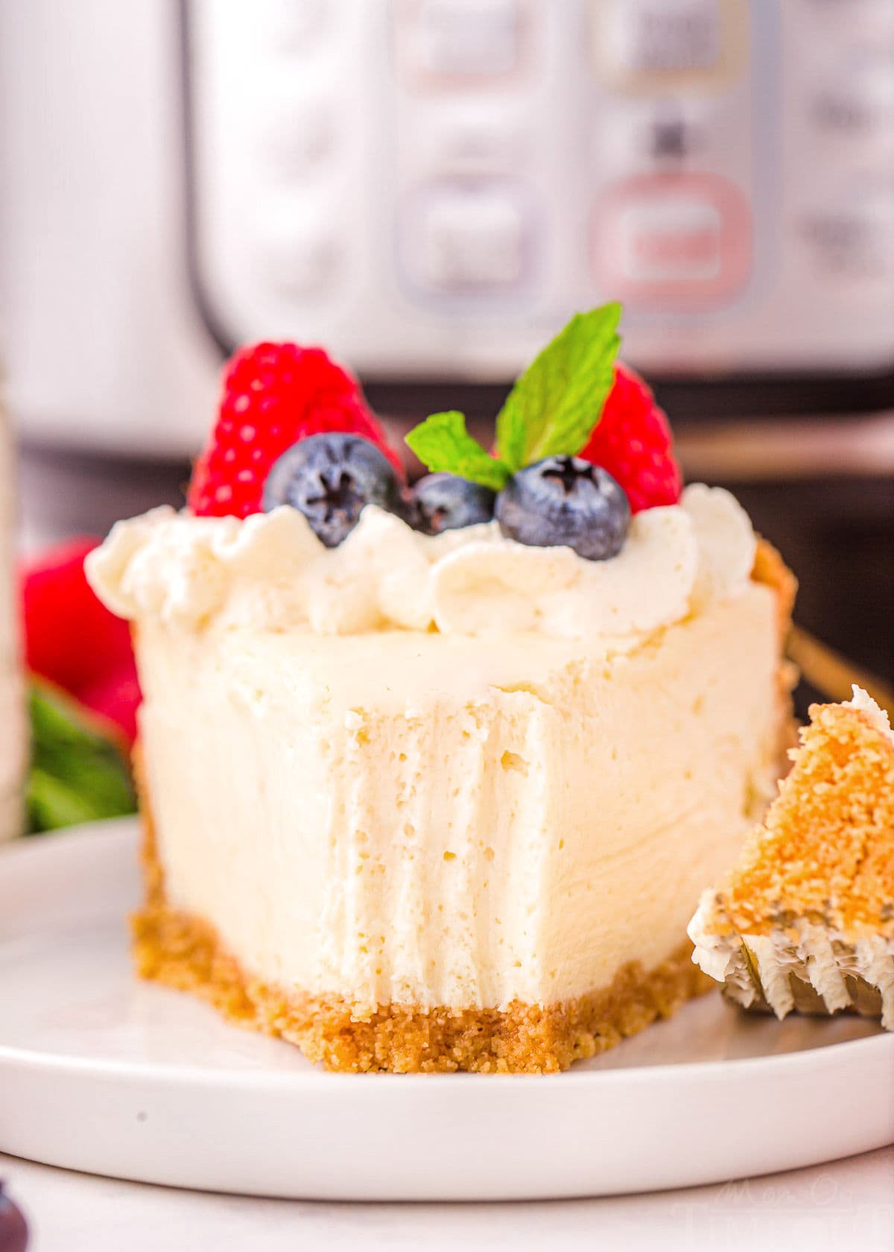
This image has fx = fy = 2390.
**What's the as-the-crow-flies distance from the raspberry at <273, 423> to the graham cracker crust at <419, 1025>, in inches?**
roughly 2.9 inches

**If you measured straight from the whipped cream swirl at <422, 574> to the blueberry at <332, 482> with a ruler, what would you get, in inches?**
roughly 0.6 inches

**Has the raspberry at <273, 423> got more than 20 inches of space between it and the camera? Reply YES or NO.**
NO

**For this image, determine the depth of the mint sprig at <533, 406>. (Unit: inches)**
roughly 10.7 inches

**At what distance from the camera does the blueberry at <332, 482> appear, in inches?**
roughly 10.6 inches

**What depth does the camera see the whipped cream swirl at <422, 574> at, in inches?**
roughly 10.3 inches

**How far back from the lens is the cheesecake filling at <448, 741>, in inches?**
roughly 9.8 inches

